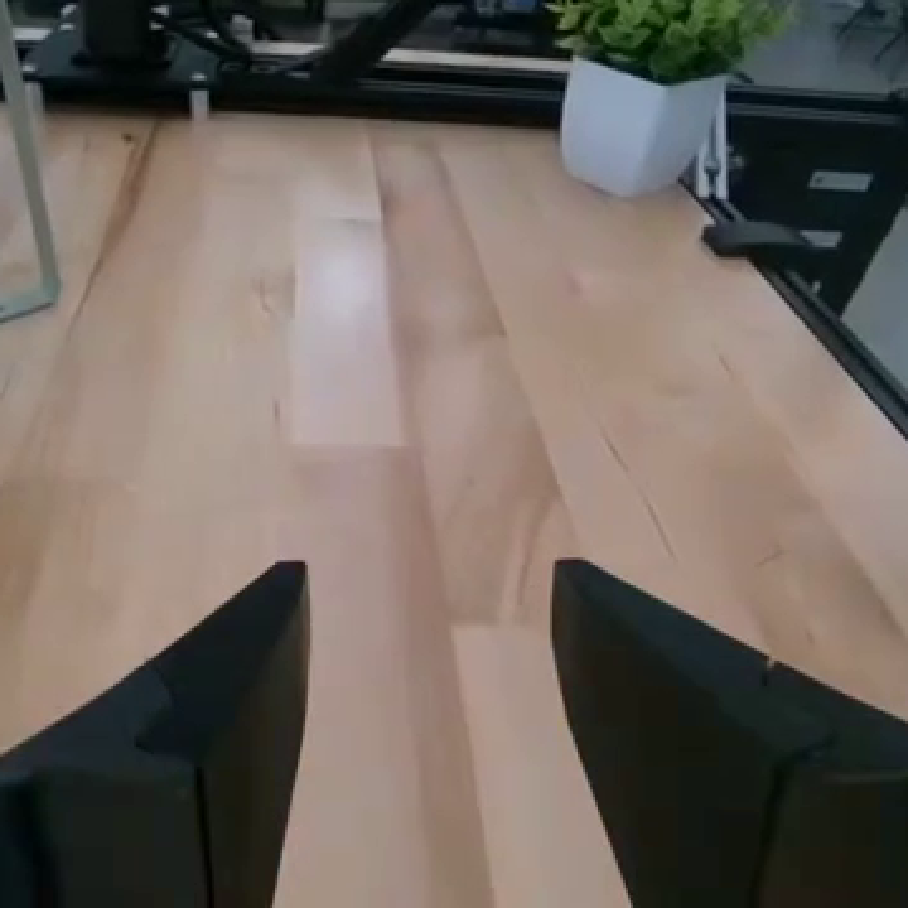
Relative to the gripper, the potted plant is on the right.
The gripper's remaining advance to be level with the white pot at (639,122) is 38.9 cm.
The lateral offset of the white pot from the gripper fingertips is 14.1 cm right.
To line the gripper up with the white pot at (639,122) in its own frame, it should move 14.1 cm right and 7.8 cm up.
